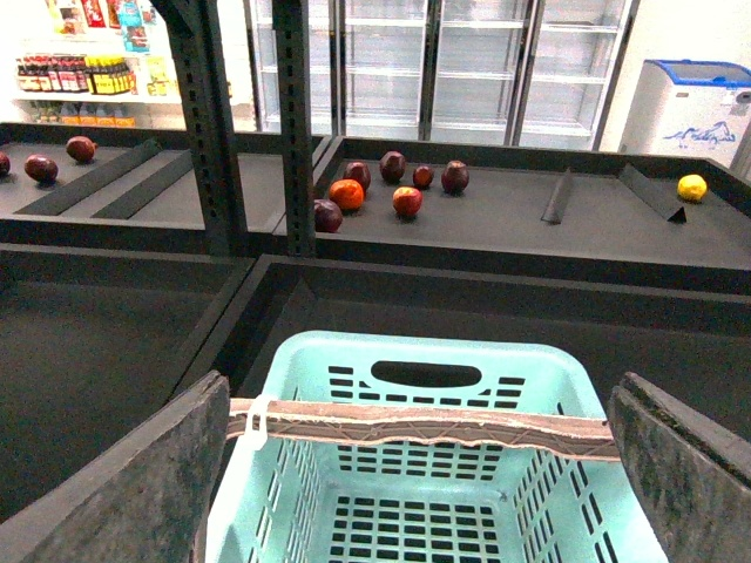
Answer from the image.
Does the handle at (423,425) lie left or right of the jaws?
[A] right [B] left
A
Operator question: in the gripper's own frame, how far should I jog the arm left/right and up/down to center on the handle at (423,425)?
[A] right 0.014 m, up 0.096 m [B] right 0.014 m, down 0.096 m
B
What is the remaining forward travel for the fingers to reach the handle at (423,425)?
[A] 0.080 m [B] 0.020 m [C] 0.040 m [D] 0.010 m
A
